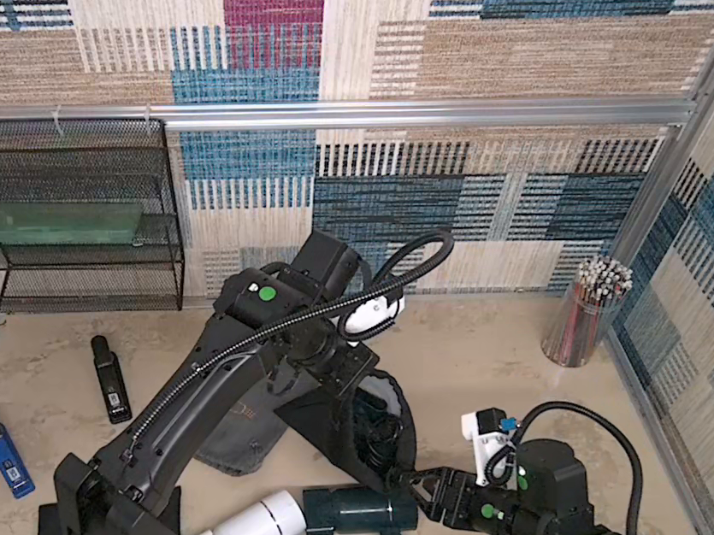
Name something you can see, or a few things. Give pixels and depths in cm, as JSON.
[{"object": "grey hair dryer bag", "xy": [238, 441], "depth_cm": 102.8}, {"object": "white hair dryer", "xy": [245, 531], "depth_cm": 88.9}, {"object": "green tray on shelf", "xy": [6, 224], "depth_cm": 100.6}, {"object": "black wire mesh shelf", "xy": [46, 214], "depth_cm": 108.9}, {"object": "striped pencil cup", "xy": [573, 338], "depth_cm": 108.0}]
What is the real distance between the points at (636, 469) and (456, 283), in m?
0.61
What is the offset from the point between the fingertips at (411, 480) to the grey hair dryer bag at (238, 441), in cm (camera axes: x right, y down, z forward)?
-23.3, -2.9, 18.4
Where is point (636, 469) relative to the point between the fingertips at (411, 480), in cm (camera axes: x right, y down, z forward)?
22.1, -3.5, -12.6
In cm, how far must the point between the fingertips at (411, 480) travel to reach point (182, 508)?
34.0
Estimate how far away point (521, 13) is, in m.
0.87
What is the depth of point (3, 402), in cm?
109.9
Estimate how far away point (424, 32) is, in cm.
88.5
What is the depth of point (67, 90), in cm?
93.9
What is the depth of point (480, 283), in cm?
126.7
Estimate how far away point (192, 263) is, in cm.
119.9
